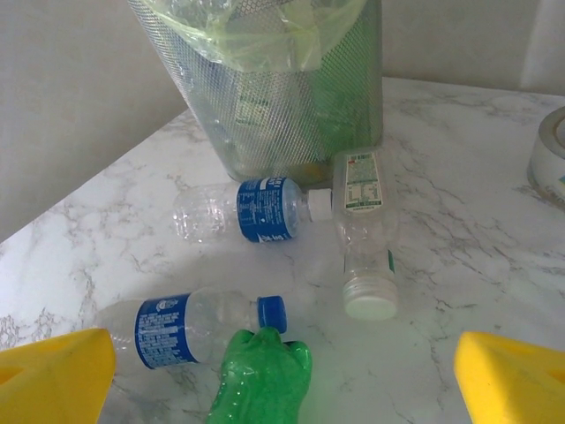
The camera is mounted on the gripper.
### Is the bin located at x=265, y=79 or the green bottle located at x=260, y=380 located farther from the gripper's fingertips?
The bin.

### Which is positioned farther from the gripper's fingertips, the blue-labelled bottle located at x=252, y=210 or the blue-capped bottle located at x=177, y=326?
The blue-labelled bottle.

